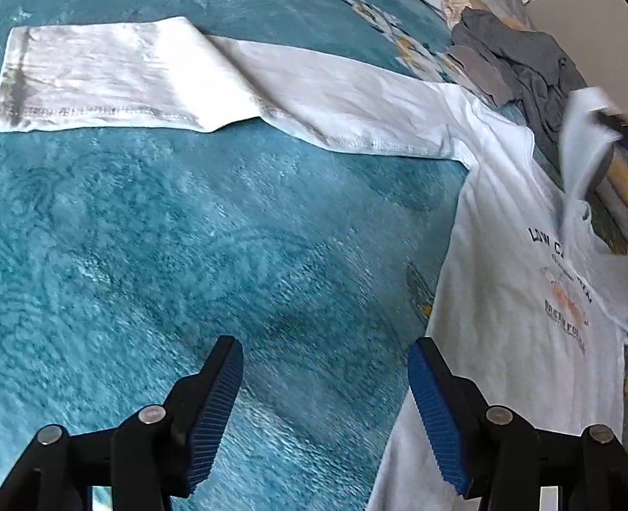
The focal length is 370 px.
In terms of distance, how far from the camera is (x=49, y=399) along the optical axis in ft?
0.318

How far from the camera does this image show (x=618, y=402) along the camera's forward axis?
27.9 cm

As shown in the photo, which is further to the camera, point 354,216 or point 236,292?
point 354,216

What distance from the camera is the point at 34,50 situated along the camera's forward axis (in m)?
0.135

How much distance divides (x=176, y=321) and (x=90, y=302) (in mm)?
34

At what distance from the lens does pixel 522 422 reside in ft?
0.227

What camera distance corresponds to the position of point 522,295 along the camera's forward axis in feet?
0.800

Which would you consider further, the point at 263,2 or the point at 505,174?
the point at 505,174

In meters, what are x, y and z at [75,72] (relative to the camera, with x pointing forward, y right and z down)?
(0.145, -0.126, -0.095)

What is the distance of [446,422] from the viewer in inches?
3.01

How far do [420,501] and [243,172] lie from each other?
18.0 centimetres

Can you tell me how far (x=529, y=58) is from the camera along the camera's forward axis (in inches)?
17.41

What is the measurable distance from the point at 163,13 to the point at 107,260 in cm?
18.5

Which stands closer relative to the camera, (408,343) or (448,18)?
(408,343)

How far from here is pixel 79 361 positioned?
0.107 meters

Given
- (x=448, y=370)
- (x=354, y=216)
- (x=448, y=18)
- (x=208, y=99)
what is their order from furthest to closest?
(x=448, y=18) > (x=354, y=216) > (x=208, y=99) > (x=448, y=370)

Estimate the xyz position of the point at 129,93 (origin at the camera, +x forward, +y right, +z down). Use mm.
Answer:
(158, -95, -82)

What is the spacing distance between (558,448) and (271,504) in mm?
104

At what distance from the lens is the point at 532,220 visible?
0.315m

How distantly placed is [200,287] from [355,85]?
0.194 metres

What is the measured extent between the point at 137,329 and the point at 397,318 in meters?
0.124

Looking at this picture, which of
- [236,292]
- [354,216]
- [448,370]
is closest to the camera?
[448,370]

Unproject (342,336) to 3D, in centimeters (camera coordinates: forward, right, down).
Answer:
(16.4, 1.3, 3.7)
